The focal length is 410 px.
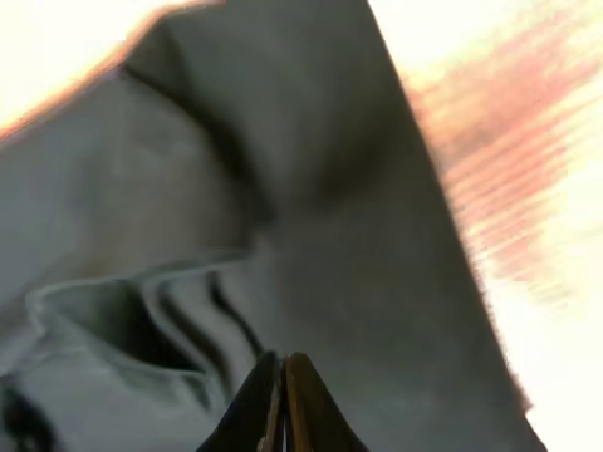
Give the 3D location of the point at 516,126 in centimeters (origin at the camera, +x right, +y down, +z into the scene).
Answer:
(7.0, -3.2, 13.4)

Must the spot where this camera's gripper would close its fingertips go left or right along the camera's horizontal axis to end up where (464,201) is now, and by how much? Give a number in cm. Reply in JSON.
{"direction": "right", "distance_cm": 6.2}

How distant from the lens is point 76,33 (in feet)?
0.503

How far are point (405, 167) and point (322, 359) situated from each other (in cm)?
9.1

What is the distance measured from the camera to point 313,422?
0.061 meters

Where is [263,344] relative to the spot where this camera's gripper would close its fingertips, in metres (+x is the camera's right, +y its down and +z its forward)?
(-0.013, 0.019, 0.087)

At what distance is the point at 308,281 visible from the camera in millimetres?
170

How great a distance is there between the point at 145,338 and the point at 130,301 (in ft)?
0.065

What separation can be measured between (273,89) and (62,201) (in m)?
0.113

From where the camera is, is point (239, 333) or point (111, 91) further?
point (239, 333)

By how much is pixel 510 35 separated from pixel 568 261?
0.079 m

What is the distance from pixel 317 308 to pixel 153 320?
76 millimetres

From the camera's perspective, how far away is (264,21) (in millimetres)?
139

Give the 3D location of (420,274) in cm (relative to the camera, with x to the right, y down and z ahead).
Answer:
(4.5, 1.9, 15.8)

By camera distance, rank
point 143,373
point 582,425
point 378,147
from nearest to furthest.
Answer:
point 378,147, point 582,425, point 143,373

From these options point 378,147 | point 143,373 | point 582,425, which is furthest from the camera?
point 143,373

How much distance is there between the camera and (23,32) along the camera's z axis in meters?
0.158

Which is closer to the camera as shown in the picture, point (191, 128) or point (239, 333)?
point (191, 128)

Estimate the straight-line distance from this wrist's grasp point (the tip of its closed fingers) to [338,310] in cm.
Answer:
7.9

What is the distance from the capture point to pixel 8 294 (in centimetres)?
20.7

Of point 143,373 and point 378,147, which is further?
point 143,373

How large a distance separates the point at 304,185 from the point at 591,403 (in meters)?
0.140

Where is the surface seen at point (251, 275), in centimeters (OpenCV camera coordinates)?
(-2.1, 2.1, 17.3)

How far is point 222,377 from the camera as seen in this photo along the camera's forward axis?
0.620 feet

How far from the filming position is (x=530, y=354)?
161 millimetres

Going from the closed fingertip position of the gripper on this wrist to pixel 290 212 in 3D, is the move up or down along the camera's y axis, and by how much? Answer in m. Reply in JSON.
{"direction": "up", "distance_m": 0.040}

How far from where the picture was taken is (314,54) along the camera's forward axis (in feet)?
0.456
